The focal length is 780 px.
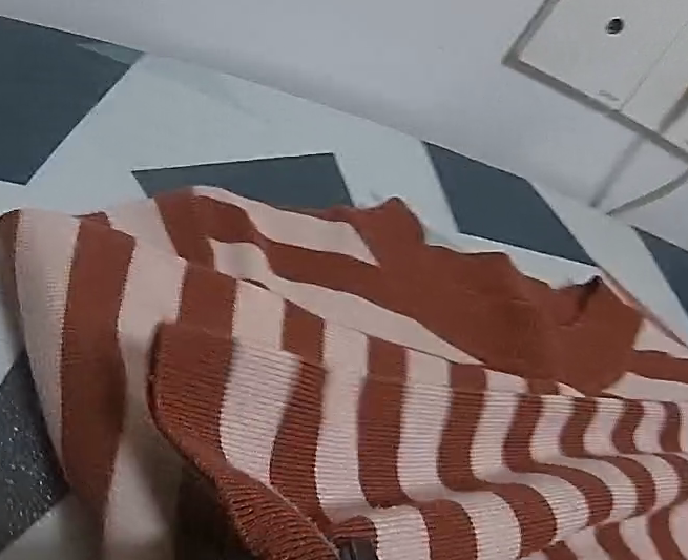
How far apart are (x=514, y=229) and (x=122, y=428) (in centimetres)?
26.3

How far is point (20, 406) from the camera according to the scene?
18.0cm

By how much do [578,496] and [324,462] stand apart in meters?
0.096

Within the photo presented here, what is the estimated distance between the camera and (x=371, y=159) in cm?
36.0

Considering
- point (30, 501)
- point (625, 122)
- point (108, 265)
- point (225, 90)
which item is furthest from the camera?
point (625, 122)

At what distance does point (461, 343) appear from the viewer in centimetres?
28.4

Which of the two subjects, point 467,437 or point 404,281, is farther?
point 404,281

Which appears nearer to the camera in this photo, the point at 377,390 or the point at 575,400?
the point at 377,390

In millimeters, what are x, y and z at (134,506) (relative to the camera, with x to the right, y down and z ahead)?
(-45, 49, 160)

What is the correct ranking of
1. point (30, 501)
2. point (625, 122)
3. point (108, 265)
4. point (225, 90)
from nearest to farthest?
1. point (30, 501)
2. point (108, 265)
3. point (225, 90)
4. point (625, 122)

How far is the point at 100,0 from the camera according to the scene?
0.317 metres

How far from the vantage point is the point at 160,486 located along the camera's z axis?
0.540 ft

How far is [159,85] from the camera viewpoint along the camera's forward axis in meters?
0.314

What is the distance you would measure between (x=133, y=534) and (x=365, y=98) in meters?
0.283

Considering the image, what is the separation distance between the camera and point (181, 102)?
313 mm

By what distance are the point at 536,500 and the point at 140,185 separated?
0.168 meters

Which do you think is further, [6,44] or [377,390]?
[6,44]

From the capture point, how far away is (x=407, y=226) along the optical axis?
0.306 metres

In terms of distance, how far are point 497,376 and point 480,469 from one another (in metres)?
0.039

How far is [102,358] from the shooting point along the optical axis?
181 millimetres

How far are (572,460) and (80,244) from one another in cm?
18.6

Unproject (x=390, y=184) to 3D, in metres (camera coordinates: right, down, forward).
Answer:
(0.021, -0.043, 0.352)

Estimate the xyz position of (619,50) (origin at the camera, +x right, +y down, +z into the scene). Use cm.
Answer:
(15.0, -12.8, 39.7)
